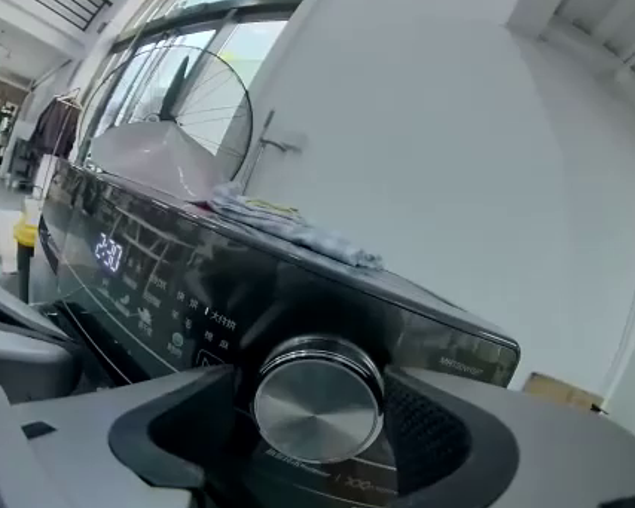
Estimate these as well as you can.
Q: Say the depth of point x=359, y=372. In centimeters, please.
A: The range from the camera to point x=359, y=372 is 9.9 centimeters.
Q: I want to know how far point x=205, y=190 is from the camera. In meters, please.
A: Point x=205, y=190 is at a depth of 0.267 meters.
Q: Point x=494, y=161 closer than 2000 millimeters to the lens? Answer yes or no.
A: yes
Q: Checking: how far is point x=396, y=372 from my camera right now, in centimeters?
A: From the lens, point x=396, y=372 is about 8.2 centimeters away.
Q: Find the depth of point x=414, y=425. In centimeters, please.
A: Relative to the camera, point x=414, y=425 sits at a depth of 6.2 centimeters.
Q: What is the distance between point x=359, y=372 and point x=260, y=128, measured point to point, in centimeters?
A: The 3D distance between point x=359, y=372 and point x=260, y=128 comes to 106.0 centimeters.
